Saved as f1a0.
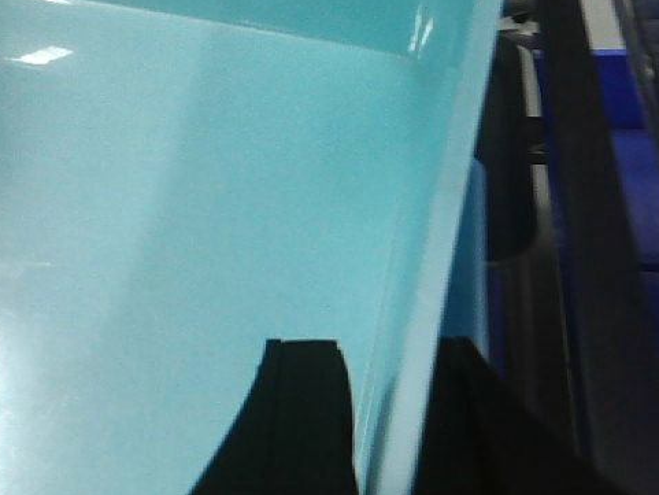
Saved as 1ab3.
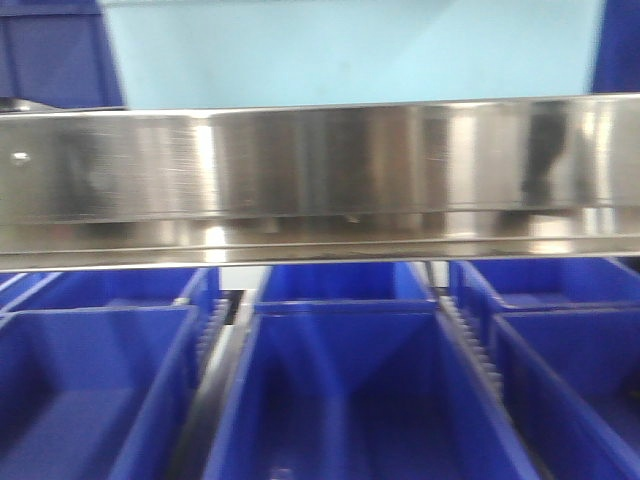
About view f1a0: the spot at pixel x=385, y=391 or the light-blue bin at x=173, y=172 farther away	the light-blue bin at x=173, y=172
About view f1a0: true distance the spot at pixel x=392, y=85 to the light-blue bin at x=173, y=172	7cm
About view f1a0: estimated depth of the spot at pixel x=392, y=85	21cm
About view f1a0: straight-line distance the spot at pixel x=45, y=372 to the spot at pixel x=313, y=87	11cm
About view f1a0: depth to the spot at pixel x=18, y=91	21cm
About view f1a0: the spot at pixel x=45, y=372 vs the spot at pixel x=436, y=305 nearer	the spot at pixel x=436, y=305
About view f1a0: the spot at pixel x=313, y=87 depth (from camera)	21cm
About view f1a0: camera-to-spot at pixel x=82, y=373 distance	20cm
